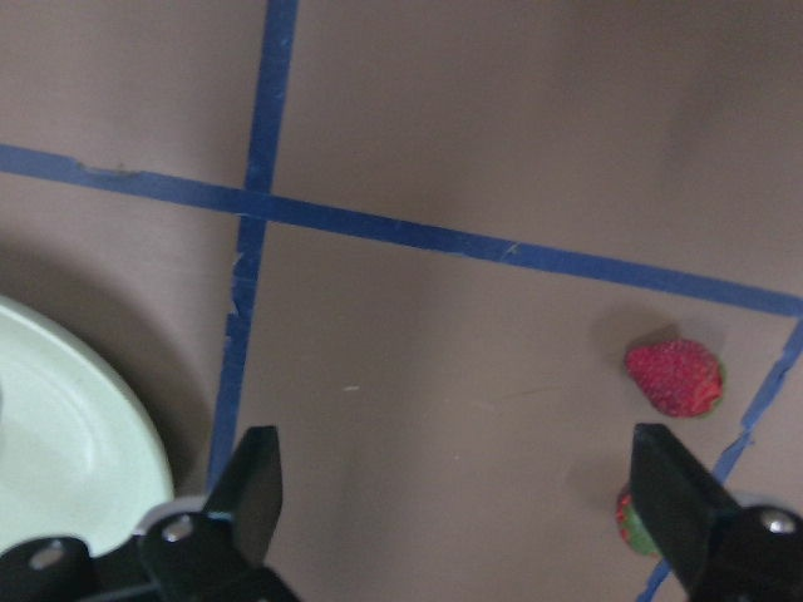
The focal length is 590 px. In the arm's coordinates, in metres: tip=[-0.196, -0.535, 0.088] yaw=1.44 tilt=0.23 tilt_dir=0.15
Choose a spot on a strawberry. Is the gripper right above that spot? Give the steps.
Strawberry: pixel (679, 375)
Where the gripper would land: (429, 305)
Error right in the picture ≈ 0.097 m
Error up in the picture ≈ -0.024 m
Picture right, in the arm's axes = (cos(yaw), sin(yaw)) = (cos(1.44), sin(1.44)) = (0.130, 0.991)
Picture up, in the arm's axes = (-sin(yaw), cos(yaw)) = (-0.991, 0.130)
Move = error right × picture right + error up × picture up = 0.097 × (0.130, 0.991) + (-0.024) × (-0.991, 0.130) = (0.036, 0.093) m
New position = tip + move = (-0.196, -0.535) + (0.036, 0.093) = (-0.160, -0.442) m
Distance to move = √(0.036² + 0.093²) = 0.100 m
Lined up (within 0.02 m)? 0.100 ≥ 0.02, so no
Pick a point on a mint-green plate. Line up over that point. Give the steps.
Mint-green plate: pixel (84, 470)
Where the gripper would land: (429, 305)
Error right in the picture ≈ -0.150 m
Error up in the picture ≈ -0.066 m
Picture right, in the arm's axes = (cos(yaw), sin(yaw)) = (cos(1.44), sin(1.44)) = (0.130, 0.991)
Picture up, in the arm's axes = (-sin(yaw), cos(yaw)) = (-0.991, 0.130)
Move = error right × picture right + error up × picture up = -0.150 × (0.130, 0.991) + (-0.066) × (-0.991, 0.130) = (0.046, -0.157) m
New position = tip + move = (-0.196, -0.535) + (0.046, -0.157) = (-0.150, -0.692) m
Distance to move = √(0.046² + (-0.157)²) = 0.164 m
Lined up to begin with (within 0.02 m)? 0.164 ≥ 0.02, so no
